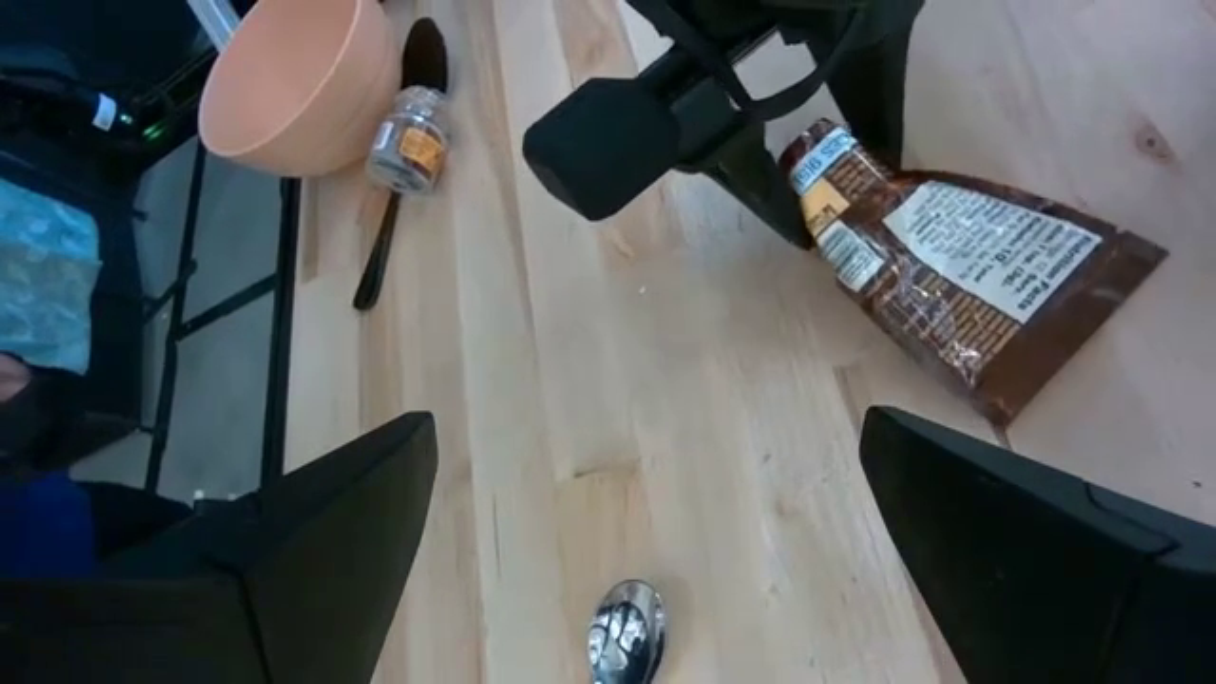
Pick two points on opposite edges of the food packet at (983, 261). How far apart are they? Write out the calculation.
Actual size ≈ 12.0 cm
Opposite edges: (813, 126), (1084, 341)
Apparent size = √((1084 - 813)² + (341 - 126)²) = 346 px
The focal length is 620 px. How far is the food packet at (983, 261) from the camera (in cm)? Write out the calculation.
Distance from the camera = focal length × actual size / apparent size = 620 × 12.0 / 346 = 21.5 cm
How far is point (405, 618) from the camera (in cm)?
29.9
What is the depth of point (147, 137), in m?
0.60
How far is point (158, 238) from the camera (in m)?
2.44
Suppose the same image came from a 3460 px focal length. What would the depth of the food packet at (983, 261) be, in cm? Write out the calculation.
Distance from the camera = focal length × actual size / apparent size = 3460 × 12.0 / 346 = 120.0 cm
